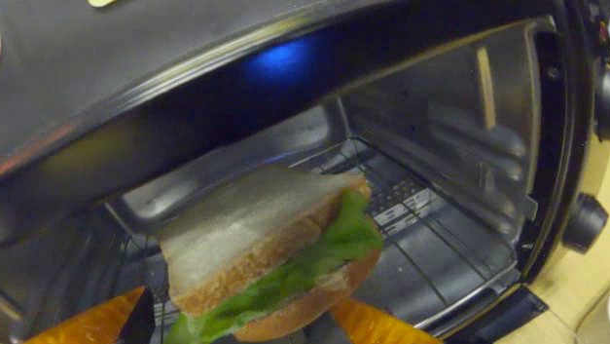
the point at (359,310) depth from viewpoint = 5 inches
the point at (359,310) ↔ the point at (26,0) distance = 24 inches
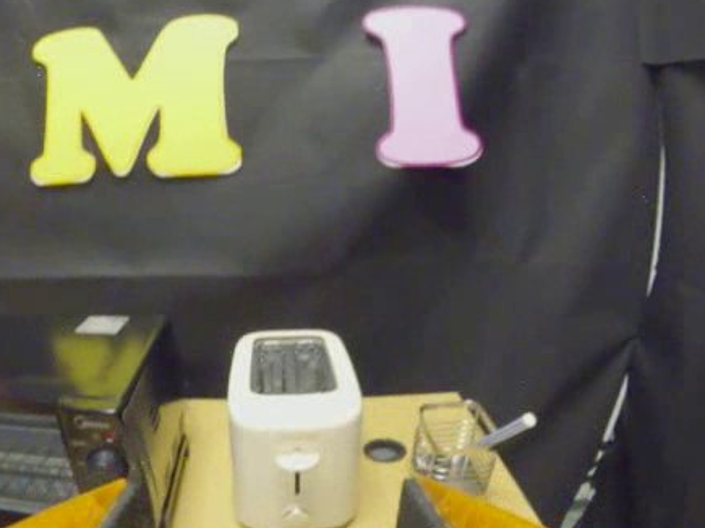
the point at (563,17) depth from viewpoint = 30 inches
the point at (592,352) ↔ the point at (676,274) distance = 9 inches
